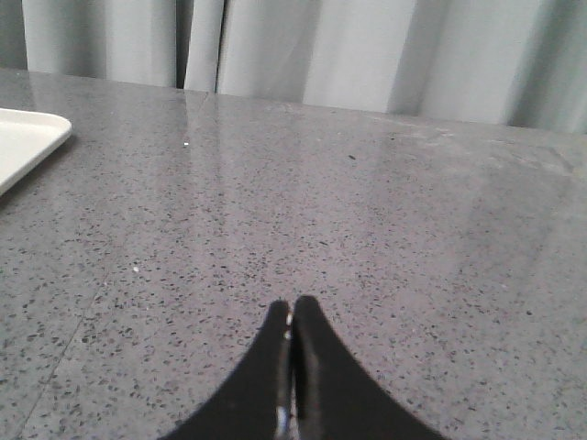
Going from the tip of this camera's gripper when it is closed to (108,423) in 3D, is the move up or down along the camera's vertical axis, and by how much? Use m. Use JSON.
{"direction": "down", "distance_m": 0.048}

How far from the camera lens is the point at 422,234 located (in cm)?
33.0

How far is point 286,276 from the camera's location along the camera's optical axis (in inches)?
10.39

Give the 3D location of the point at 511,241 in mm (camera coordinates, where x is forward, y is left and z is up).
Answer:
(337, -163, -24)

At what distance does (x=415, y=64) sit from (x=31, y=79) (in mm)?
490

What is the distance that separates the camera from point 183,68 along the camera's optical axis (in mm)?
603

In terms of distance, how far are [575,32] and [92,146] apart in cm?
62.9

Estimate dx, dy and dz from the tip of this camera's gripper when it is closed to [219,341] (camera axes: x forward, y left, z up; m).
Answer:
(0.096, 0.036, -0.030)

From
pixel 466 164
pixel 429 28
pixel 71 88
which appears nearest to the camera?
pixel 466 164

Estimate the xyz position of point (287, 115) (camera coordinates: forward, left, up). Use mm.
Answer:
(558, 4, 117)

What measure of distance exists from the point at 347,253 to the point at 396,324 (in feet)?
0.215

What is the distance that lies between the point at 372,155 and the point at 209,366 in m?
0.319

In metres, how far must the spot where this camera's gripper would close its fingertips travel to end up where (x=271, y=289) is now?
0.136

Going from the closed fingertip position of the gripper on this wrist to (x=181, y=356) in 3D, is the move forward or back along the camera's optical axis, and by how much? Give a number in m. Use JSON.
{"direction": "forward", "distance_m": 0.086}

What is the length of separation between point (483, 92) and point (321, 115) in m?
0.245

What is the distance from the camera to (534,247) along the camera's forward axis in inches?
13.09

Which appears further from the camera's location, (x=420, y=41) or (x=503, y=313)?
(x=420, y=41)

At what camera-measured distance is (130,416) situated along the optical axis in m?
0.174

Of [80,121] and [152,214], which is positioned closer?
[152,214]

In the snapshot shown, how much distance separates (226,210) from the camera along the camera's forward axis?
1.065ft

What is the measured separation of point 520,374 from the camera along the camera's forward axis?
21.8 centimetres

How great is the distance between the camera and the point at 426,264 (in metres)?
0.294

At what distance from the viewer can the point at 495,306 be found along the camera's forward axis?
263 millimetres

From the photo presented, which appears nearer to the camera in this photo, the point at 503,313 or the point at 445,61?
the point at 503,313

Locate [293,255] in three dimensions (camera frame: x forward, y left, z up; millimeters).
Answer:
(284, -2, -29)

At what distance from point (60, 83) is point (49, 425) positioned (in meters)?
0.483

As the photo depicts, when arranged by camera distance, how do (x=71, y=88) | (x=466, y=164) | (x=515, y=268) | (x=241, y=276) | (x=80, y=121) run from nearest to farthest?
(x=241, y=276)
(x=515, y=268)
(x=80, y=121)
(x=466, y=164)
(x=71, y=88)
